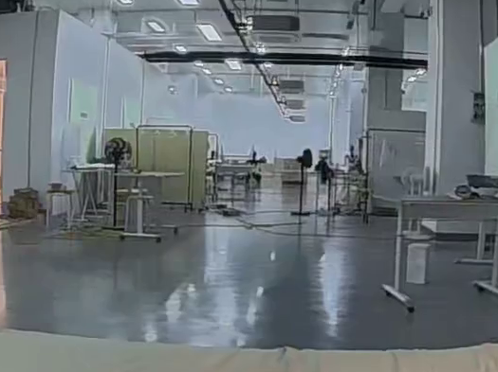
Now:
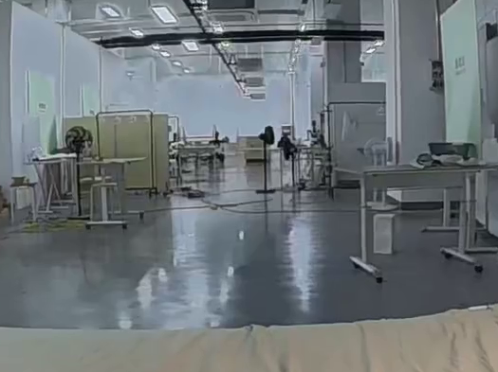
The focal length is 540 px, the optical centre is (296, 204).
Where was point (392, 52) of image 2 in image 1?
[434, 82]
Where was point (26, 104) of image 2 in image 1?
[67, 112]
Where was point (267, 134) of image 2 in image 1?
[305, 157]
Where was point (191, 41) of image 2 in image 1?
[234, 60]
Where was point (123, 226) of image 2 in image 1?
[157, 239]
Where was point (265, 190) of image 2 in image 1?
[300, 213]
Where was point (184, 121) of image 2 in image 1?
[223, 139]
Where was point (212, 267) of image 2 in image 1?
[241, 286]
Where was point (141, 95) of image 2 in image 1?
[182, 110]
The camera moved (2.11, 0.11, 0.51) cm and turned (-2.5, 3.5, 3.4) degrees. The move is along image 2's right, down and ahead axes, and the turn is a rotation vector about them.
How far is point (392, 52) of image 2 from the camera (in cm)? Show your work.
Same point in image 1: (434, 82)
Lens distortion: too large to triangulate
Estimated depth ≈ 622.0 cm
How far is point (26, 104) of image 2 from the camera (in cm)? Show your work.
Same point in image 1: (67, 112)
Lens distortion: too large to triangulate
Estimated depth ≈ 660.6 cm
